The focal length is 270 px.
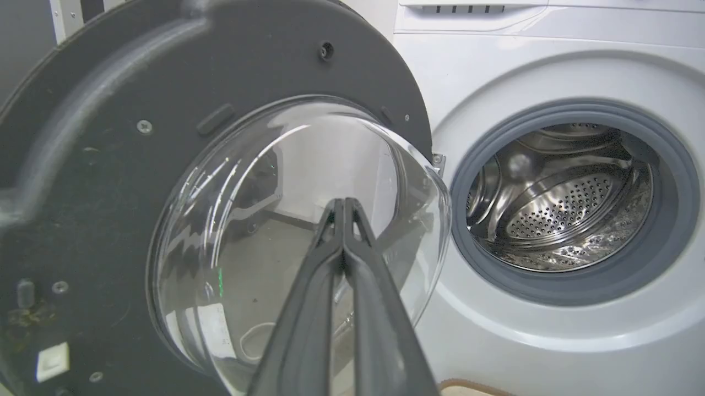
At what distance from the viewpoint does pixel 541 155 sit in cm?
70.2

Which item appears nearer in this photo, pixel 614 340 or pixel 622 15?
pixel 622 15

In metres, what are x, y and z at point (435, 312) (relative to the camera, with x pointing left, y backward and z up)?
(-0.166, -0.527, -0.239)

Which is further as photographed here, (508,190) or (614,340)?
(508,190)

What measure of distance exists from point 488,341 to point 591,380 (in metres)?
0.178

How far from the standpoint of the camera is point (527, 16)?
0.346 meters

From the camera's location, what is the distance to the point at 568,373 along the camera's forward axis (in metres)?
0.455

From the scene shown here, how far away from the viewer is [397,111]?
1.011 ft

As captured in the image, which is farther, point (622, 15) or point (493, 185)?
point (493, 185)

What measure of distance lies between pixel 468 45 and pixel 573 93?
0.158 metres

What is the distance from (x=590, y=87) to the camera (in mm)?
349

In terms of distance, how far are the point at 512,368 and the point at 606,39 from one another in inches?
22.03

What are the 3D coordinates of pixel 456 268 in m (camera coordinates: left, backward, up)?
(-0.198, -0.503, -0.144)

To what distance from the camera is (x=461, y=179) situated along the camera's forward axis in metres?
0.453

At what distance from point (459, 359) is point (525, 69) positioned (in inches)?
21.40

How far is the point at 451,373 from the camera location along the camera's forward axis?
55.6cm

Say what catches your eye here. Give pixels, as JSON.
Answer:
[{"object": "door", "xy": [109, 165]}]

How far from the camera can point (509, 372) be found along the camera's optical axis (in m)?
0.503
